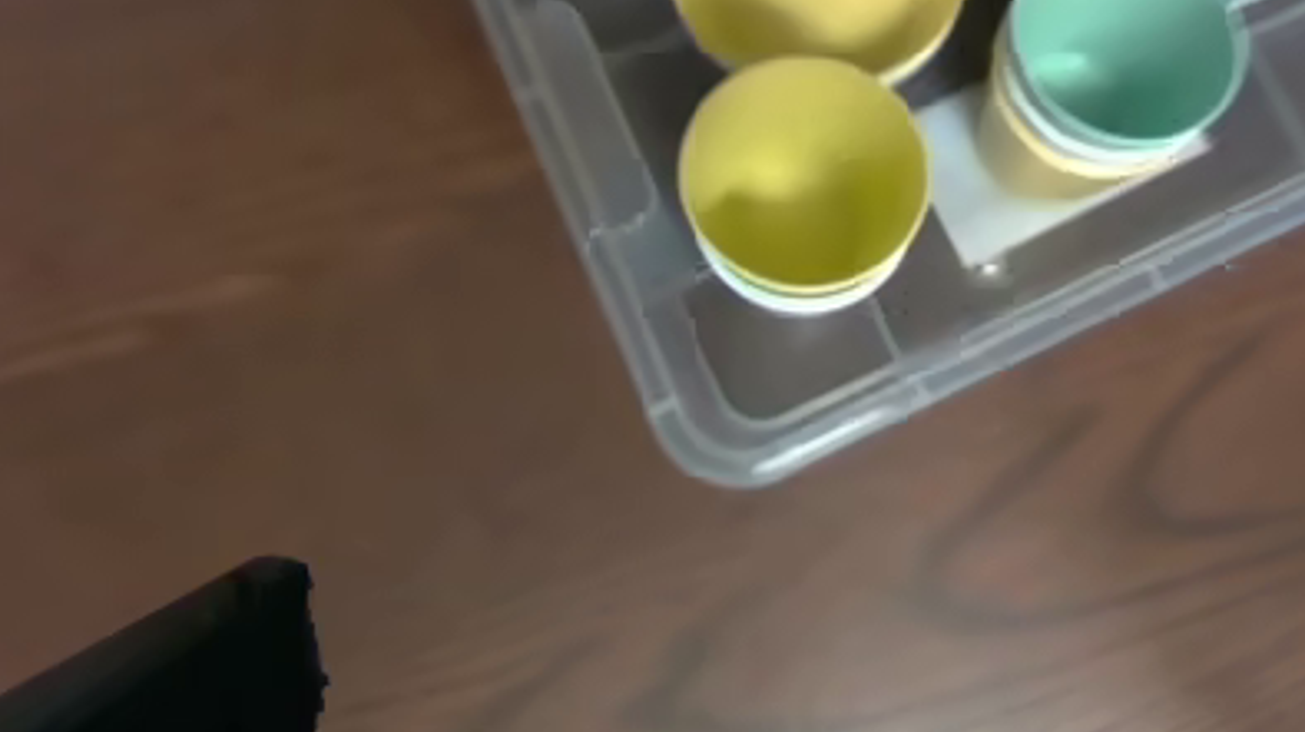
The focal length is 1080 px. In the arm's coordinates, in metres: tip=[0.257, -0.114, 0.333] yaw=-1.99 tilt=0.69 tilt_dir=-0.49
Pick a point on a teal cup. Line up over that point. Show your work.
Teal cup: at (1127, 44)
Where the gripper would land: (755, 511)
Offset right in the image ≈ 0.139 m
Offset up in the image ≈ 0.175 m
Image right, in the arm's axes = (cos(yaw), sin(yaw)) = (cos(-1.99), sin(-1.99)) = (-0.407, -0.913)
Image up, in the arm's axes = (-sin(yaw), cos(yaw)) = (0.913, -0.407)
Move = offset right × image right + offset up × image up = 0.139 × (-0.407, -0.913) + 0.175 × (0.913, -0.407) = (0.103, -0.198) m
New position = tip + move = (0.257, -0.114) + (0.103, -0.198) = (0.360, -0.312) m
Length of the move = √(0.103² + (-0.198)²) = 0.223 m
Lined up to begin with (within 0.02 m)? 0.223 ≥ 0.02, so no
